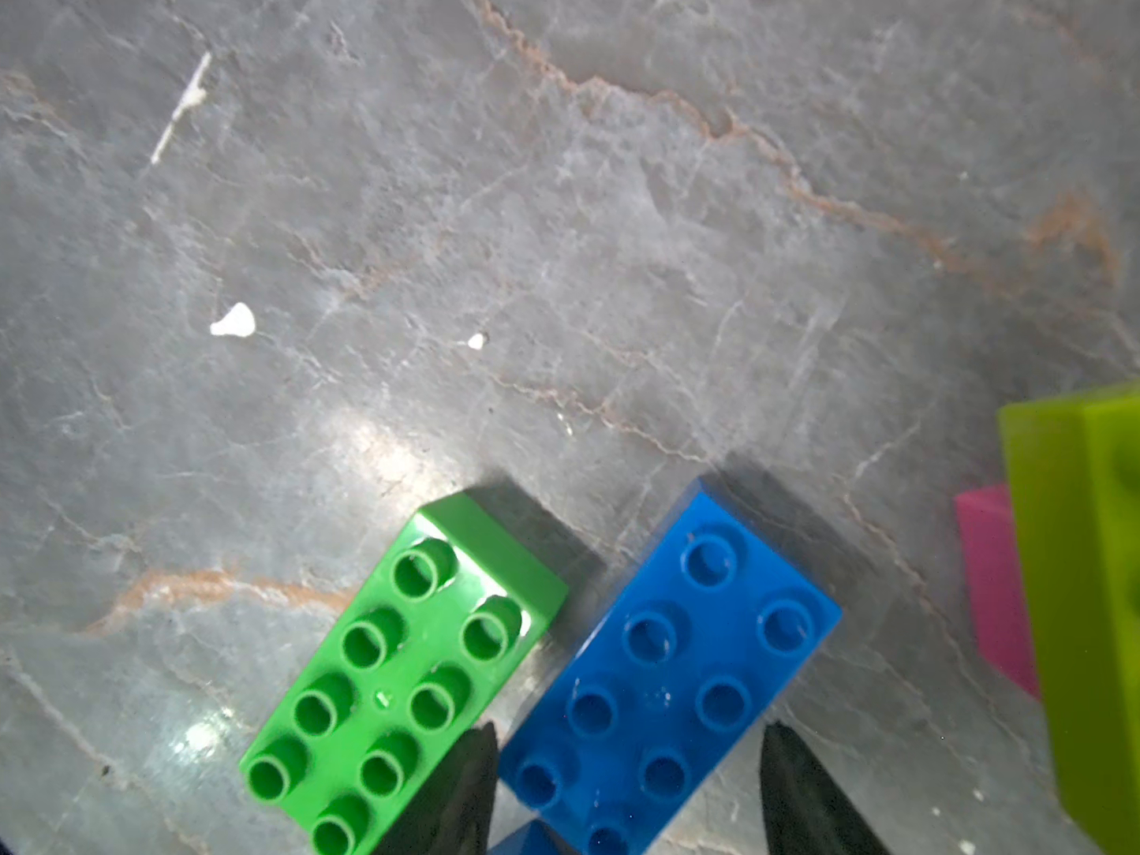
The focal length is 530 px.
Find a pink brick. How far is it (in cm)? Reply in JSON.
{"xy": [984, 506], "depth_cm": 9.6}
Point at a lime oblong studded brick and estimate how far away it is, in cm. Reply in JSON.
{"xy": [452, 608], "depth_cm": 9.9}
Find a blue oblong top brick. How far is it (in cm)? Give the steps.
Pixel: (704, 635)
Opposite edges: (542, 817), (770, 546)
Size in the image = √((770 − 542)² + (817 − 546)²) = 354 px
True size ≈ 6.0 cm
Depth = focal length × true size / size in the image = 530 × 6.0 / 354 = 9.0 cm
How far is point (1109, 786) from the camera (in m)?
0.07
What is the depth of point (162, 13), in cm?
11.5
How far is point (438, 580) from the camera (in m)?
0.10
